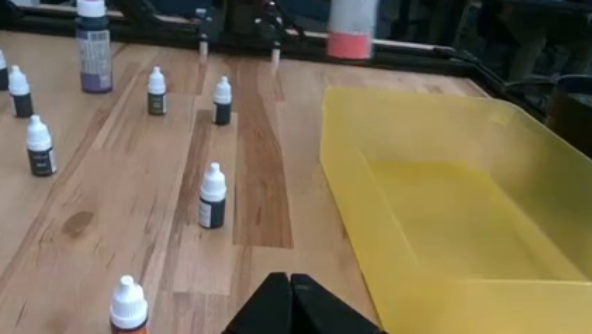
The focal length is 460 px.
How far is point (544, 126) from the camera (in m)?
0.395
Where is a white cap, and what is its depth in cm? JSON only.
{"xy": [127, 303], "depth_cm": 22.5}
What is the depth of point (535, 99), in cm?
59.8
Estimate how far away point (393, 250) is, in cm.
25.3
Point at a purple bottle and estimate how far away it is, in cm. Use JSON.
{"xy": [93, 35], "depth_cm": 48.6}
